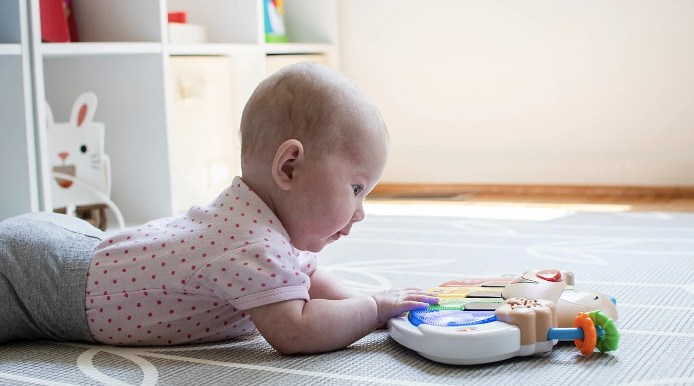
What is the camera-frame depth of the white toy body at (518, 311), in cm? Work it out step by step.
Edges: (387, 326), (617, 308)
True size parallel to the image plane: about 22.0 cm
Apparent size = sqrt((617 - 387)^2 + (326 - 308)^2) = 231 px
Focal length: about 760 px
Depth = focal length * true size / apparent size = 760 * 22.0 / 231 = 72.4 cm
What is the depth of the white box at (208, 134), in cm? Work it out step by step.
Edges: (201, 56), (206, 204)
True size parallel to the image plane: about 35.2 cm
Apparent size = sqrt((206 - 201)^2 + (204 - 56)^2) = 148 px
Depth = focal length * true size / apparent size = 760 * 35.2 / 148 = 180.8 cm
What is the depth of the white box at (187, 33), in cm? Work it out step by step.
Edges: (168, 33), (206, 33)
True size parallel to the image plane: about 9.0 cm
Apparent size = 206 - 168 = 38 px
Depth = focal length * true size / apparent size = 760 * 9.0 / 38 = 180.0 cm
